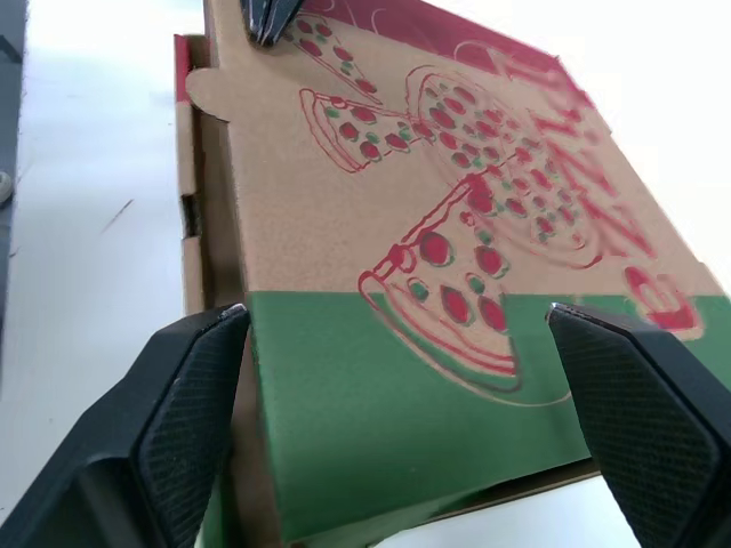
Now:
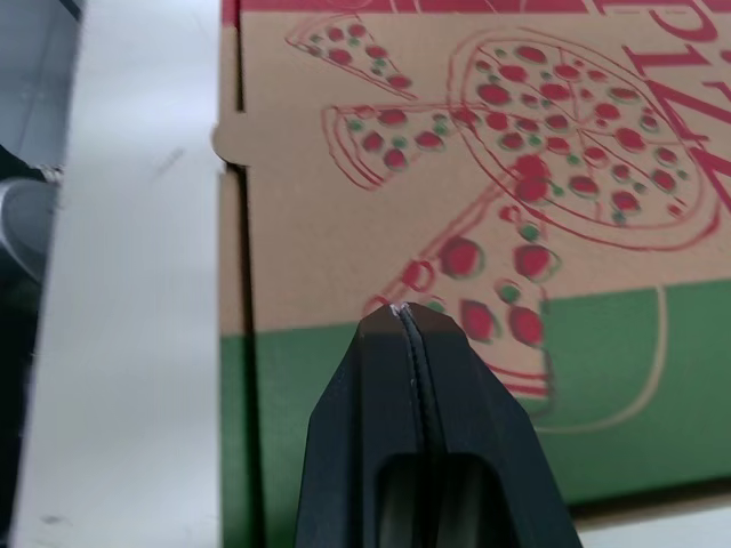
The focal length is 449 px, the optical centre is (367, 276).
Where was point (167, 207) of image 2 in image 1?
[132, 230]
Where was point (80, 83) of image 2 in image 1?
[35, 111]
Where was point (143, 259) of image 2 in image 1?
[113, 278]
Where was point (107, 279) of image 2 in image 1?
[79, 296]
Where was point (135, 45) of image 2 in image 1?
[89, 76]
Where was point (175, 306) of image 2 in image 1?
[147, 319]
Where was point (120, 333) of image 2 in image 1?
[95, 345]
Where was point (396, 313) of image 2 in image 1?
moved
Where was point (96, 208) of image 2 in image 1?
[62, 231]
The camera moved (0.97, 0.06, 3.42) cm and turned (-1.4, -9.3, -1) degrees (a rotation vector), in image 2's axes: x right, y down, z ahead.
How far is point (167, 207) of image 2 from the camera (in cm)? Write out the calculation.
Match in image 1: (132, 230)
Lens distortion: small
Corrected for the turn = (132, 230) rotated by (1.4, 9.3, 1) degrees = (219, 219)
Parallax in x = 219 - 167 = 52 px
Pixels from centre = 219 - 367 = -148 px
Depth = (focal length × move right - pixels from centre × move ahead) / parallax = (449 × 0.97 - (-148) × 3.42) / 52 = (435.53 - (-506.16)) / 52 = 941.69 / 52 = 18.1 cm
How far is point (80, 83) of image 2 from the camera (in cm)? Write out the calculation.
Match in image 1: (35, 111)
Lens distortion: small
Corrected for the turn = (35, 111) rotated by (1.4, 9.3, 1) degrees = (137, 110)
Parallax in x = 137 - 80 = 57 px
Pixels from centre = 137 - 367 = -230 px
Depth = (focal length × move right - pixels from centre × move ahead) / parallax = (449 × 0.97 - (-230) × 3.42) / 57 = (435.53 - (-786.6)) / 57 = 1222.13 / 57 = 21.4 cm
